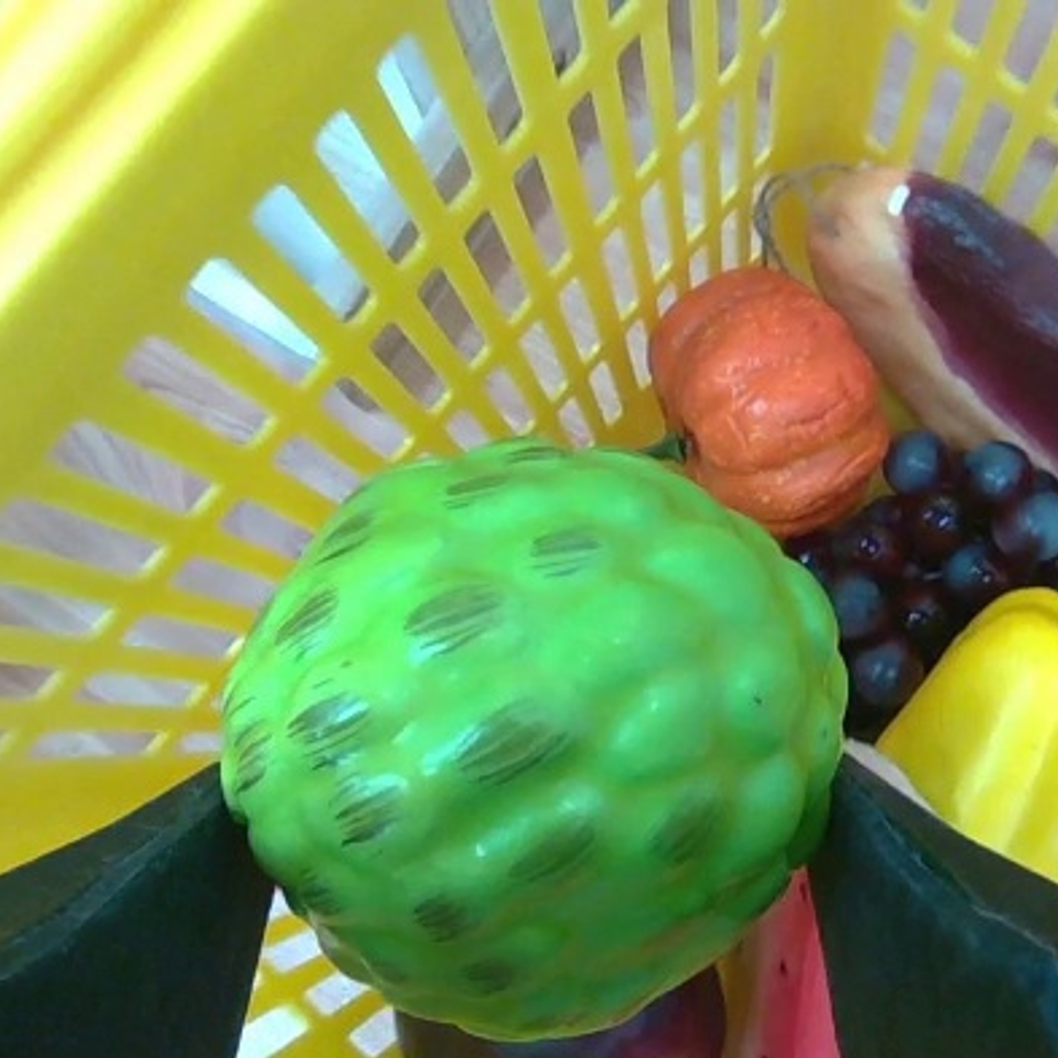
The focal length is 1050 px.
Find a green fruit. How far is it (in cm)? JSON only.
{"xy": [534, 712], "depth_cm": 10.4}
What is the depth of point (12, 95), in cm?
13.2
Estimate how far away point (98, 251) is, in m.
0.144
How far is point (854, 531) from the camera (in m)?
0.304
